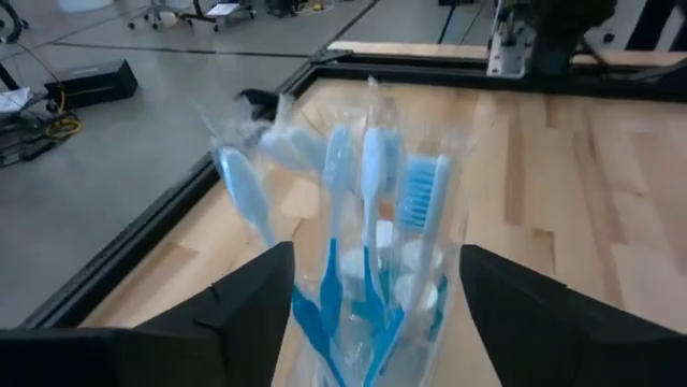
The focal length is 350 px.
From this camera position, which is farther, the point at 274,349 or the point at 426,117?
the point at 426,117

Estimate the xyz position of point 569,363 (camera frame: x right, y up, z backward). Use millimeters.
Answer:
(40, -30, -62)

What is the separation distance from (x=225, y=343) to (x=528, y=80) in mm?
566

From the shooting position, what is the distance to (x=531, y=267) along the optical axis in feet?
0.996

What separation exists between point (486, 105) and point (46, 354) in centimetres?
56.4

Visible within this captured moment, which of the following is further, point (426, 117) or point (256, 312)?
point (426, 117)

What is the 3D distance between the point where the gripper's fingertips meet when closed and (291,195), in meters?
0.296

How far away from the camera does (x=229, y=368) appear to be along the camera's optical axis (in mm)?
63

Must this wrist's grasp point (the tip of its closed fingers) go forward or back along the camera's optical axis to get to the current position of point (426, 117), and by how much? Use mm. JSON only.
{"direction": "forward", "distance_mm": 394}

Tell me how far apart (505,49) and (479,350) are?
1.437ft

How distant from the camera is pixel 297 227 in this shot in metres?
0.360

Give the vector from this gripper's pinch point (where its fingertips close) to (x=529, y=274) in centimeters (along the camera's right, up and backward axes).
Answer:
(3.4, 0.1, 2.7)

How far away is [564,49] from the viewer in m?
0.466

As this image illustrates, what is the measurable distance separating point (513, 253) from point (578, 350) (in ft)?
0.929

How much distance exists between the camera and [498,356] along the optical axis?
0.280 feet

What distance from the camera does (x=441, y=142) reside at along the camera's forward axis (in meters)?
0.427

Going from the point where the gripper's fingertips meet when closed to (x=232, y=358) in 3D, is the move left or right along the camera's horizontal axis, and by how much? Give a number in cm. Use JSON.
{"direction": "left", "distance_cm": 3.1}

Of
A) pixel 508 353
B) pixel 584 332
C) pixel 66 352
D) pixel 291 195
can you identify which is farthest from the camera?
pixel 291 195

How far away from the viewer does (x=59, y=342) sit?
35 millimetres

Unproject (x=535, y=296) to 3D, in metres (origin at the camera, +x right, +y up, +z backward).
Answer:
(0.039, -0.020, -0.071)

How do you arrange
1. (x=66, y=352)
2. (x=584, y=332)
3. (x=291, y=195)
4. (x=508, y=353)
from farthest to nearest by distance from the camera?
(x=291, y=195), (x=508, y=353), (x=584, y=332), (x=66, y=352)

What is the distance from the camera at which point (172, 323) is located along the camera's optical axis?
0.198ft

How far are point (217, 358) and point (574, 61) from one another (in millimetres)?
667

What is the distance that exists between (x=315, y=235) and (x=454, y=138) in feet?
0.718

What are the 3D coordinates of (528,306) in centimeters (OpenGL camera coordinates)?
(3.8, -2.3, -7.2)

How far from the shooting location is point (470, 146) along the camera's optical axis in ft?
1.423
